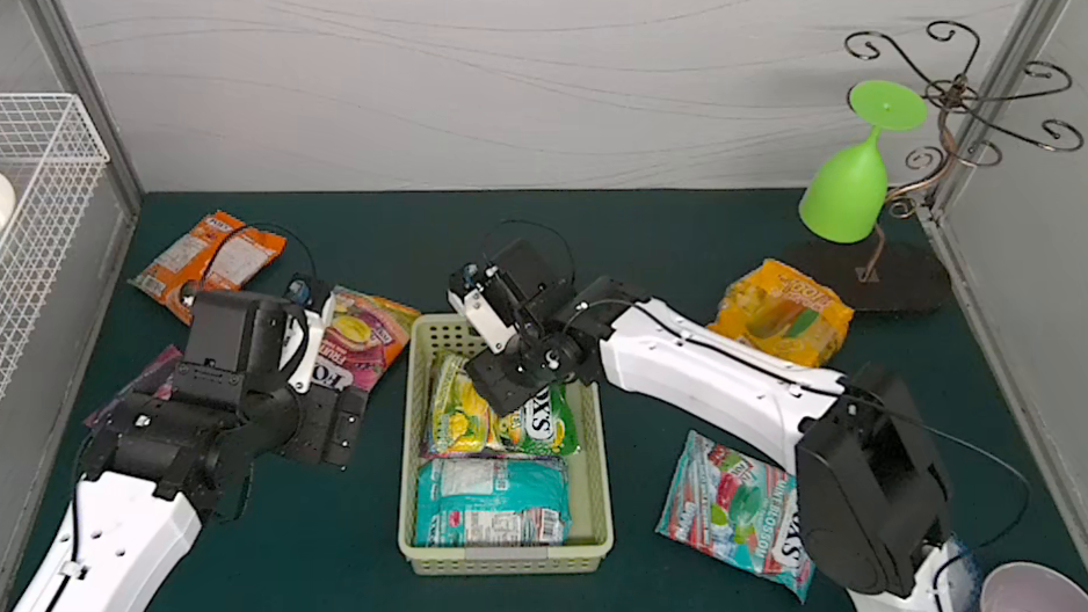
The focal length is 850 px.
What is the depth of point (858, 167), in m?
0.912
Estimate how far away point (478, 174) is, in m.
1.260
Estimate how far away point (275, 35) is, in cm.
106.8
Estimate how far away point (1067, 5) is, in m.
1.018
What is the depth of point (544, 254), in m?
0.755
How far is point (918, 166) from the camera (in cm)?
97.7
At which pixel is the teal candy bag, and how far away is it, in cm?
(457, 500), 90.6 cm
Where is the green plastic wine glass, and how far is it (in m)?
(844, 199), 0.926 m
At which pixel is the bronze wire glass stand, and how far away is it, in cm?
(871, 274), 113.4 cm
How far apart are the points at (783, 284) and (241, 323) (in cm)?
74.2
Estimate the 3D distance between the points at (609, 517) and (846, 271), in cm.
51.5
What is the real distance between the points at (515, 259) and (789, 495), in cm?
30.4
